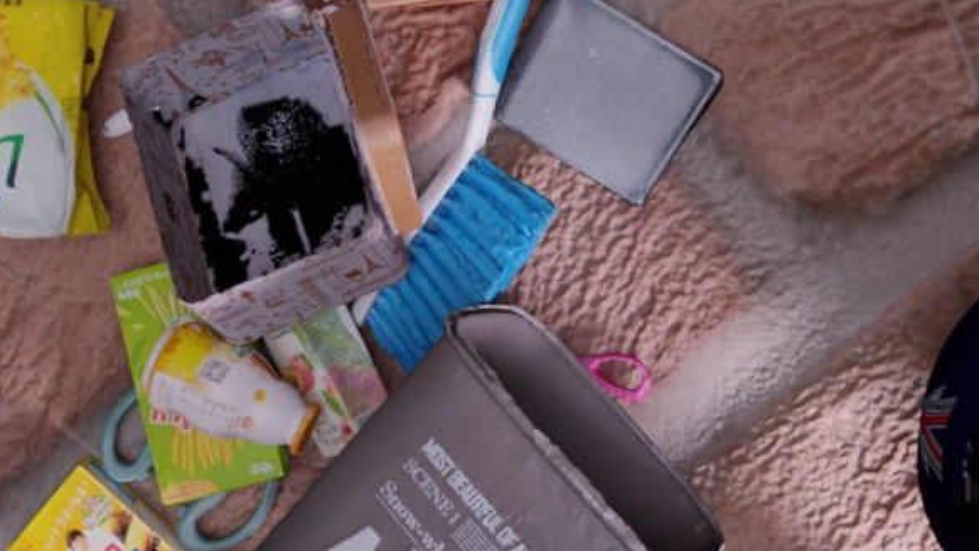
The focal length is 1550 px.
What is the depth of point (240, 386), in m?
0.94
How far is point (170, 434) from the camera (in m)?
1.01
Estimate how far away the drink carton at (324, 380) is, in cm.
99.6
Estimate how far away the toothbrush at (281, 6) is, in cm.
99.9
